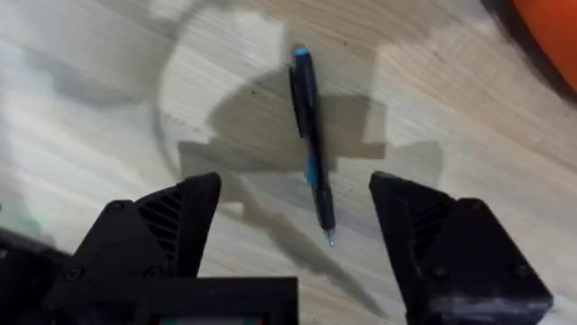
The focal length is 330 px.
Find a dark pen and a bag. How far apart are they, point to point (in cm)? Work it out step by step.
Dark pen: at (311, 144), depth ≈ 22.2 cm
Bag: at (552, 25), depth ≈ 16.2 cm
Gap across the image ≈ 12.8 cm
Depth gap = 22.2 - 16.2 = 6.0 cm
Straight-line distance = √(gap across the image² + depth gap²) = √(12.8² + 6.0²) = 14.1 cm
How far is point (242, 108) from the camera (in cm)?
22.0
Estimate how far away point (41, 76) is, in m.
0.216
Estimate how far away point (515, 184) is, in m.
0.237
